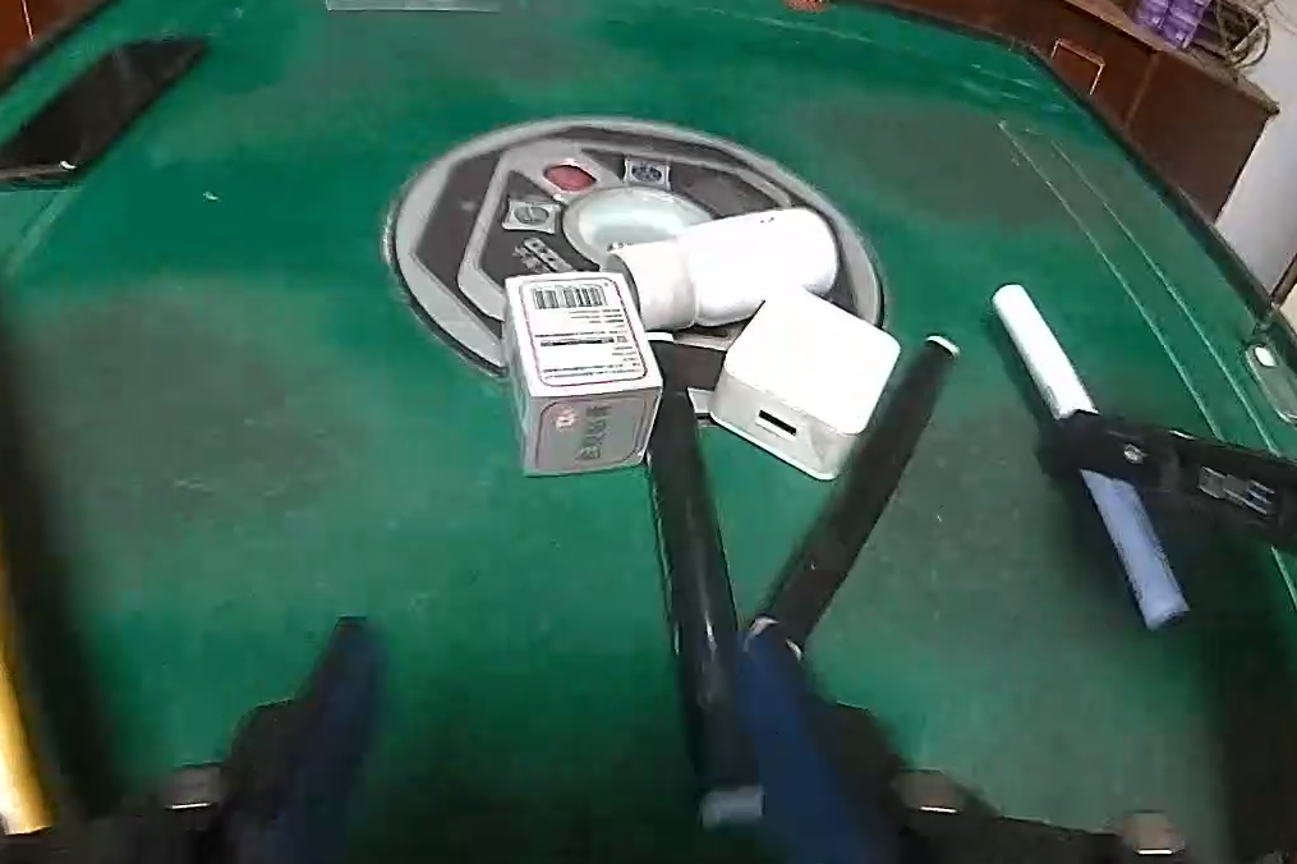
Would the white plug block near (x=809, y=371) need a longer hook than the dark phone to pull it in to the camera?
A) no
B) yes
A
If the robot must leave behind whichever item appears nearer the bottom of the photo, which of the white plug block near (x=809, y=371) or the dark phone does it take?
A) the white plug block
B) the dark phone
B
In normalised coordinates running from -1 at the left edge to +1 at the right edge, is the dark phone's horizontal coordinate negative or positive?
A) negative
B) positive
A
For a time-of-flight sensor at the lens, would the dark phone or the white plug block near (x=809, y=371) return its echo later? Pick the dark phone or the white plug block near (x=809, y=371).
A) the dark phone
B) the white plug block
A
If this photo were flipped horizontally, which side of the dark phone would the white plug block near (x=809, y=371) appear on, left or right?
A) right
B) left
B
